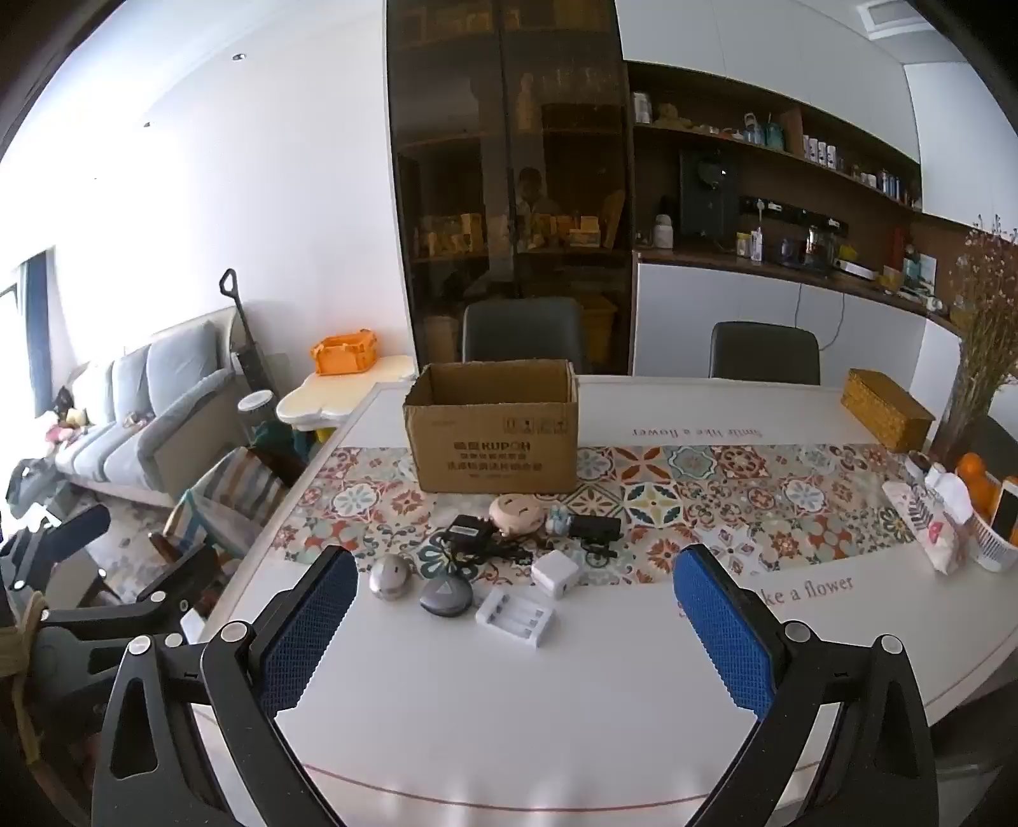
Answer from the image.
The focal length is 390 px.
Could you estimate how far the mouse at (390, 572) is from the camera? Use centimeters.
43 centimeters
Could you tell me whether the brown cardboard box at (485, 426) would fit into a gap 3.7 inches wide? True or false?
false
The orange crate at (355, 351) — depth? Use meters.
1.65 meters
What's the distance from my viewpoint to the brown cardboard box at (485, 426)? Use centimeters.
51 centimeters
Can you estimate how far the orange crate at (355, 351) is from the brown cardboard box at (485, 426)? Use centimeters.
138 centimeters
